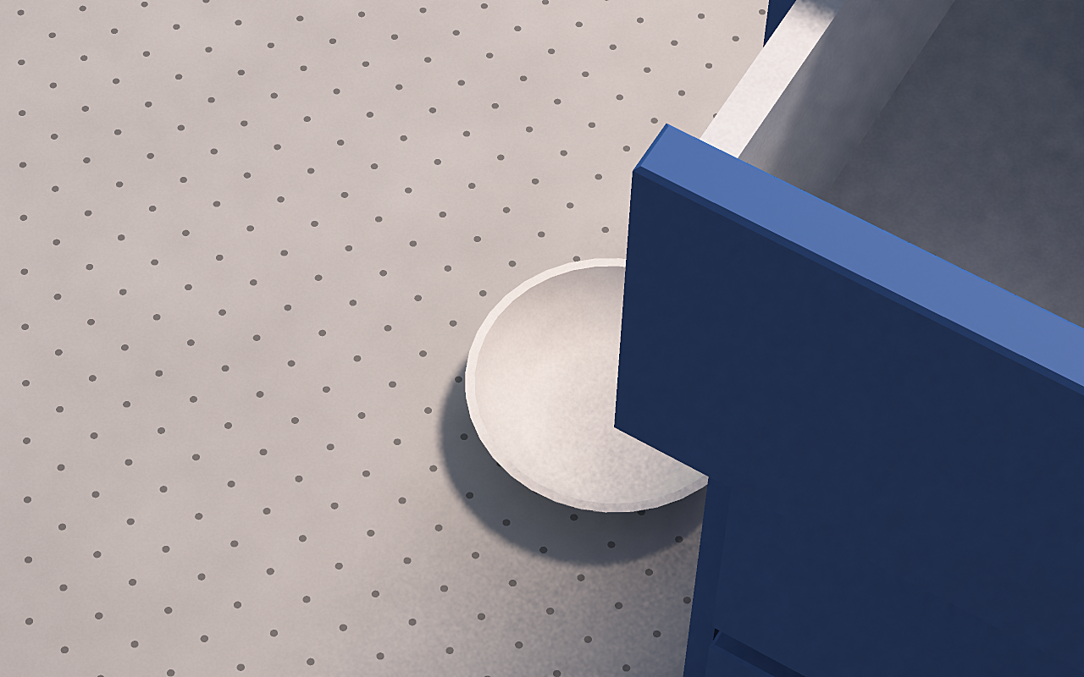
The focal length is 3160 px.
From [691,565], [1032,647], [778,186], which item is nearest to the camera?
[778,186]

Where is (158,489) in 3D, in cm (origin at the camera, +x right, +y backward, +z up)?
(-12.0, -98.7, -4.7)

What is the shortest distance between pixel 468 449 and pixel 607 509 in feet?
0.191

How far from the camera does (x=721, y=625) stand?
836mm

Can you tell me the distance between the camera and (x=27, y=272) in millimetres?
1028

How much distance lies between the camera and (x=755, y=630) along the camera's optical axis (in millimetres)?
827

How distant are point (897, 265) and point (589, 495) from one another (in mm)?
440

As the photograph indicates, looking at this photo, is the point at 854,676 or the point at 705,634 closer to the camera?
the point at 854,676

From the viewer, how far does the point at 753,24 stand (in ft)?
3.559

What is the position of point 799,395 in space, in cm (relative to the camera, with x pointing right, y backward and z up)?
(4.8, -58.3, -1.1)

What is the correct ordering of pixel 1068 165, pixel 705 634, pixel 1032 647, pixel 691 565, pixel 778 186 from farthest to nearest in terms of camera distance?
pixel 691 565
pixel 705 634
pixel 1032 647
pixel 1068 165
pixel 778 186

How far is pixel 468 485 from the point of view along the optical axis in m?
0.990

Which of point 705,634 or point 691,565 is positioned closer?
point 705,634

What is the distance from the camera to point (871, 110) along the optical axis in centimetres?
66.3

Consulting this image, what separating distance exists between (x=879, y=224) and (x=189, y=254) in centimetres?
41.9

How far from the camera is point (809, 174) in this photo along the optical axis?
637 mm

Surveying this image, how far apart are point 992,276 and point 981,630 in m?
0.139

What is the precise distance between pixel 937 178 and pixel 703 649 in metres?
0.252

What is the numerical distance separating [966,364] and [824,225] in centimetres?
3.4

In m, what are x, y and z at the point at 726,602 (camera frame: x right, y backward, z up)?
(0.048, -0.824, -0.069)

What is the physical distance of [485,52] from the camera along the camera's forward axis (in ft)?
3.533

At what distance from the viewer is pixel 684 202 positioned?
55.3 cm
